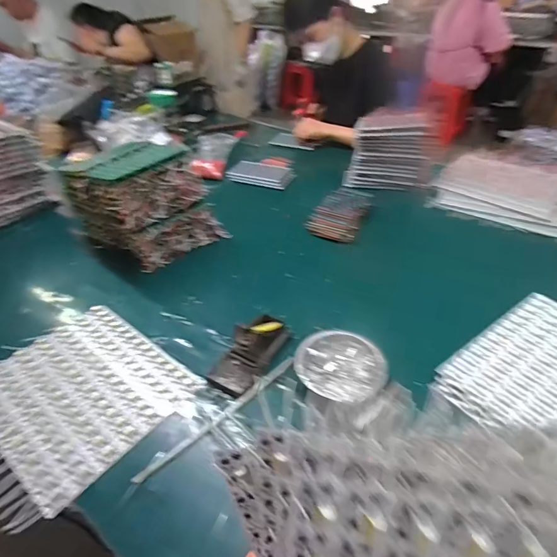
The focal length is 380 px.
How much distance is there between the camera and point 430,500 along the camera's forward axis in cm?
17.3

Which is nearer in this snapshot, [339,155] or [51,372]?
[51,372]

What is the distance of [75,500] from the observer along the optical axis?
47.1cm

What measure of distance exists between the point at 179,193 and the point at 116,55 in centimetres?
143.5

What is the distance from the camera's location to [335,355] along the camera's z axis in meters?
0.62

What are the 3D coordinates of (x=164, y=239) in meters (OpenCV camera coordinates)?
(-0.239, -0.082, 0.802)

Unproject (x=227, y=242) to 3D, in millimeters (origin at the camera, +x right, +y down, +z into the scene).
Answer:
(-119, -84, 890)

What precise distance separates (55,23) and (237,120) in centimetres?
136.3

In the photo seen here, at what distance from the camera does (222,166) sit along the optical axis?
118.9cm

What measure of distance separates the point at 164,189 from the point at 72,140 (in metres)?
0.66

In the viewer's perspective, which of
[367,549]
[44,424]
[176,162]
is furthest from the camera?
[176,162]

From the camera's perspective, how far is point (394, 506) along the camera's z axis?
0.564 ft

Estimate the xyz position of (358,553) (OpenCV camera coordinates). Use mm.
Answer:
(39, 136, 190)

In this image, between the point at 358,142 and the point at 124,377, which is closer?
the point at 124,377

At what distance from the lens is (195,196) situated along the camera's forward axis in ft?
2.73

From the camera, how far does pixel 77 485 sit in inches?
19.10

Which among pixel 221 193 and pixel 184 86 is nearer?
pixel 221 193

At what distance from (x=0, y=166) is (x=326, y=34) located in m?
0.99

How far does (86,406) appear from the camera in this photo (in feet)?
1.84

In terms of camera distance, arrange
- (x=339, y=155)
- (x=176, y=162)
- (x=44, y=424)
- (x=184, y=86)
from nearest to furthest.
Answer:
(x=44, y=424), (x=176, y=162), (x=339, y=155), (x=184, y=86)

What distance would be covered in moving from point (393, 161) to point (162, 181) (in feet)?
2.05

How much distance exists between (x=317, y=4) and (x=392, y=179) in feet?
1.94

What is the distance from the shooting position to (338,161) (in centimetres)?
129.4
